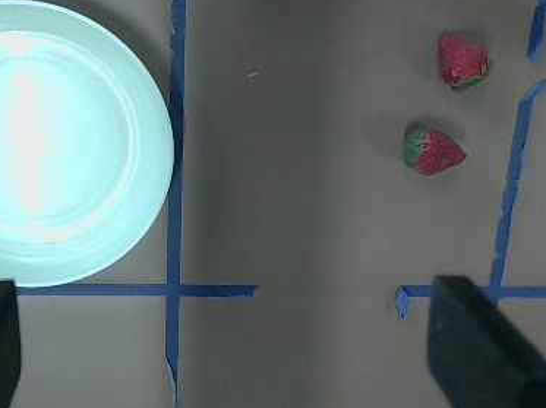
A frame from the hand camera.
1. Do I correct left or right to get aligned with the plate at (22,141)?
left
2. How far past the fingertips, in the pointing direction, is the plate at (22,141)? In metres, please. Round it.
0.30 m
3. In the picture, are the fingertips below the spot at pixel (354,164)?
yes
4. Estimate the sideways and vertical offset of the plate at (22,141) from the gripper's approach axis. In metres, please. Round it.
left 0.12 m; down 0.03 m
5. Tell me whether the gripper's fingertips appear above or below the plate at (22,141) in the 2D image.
below
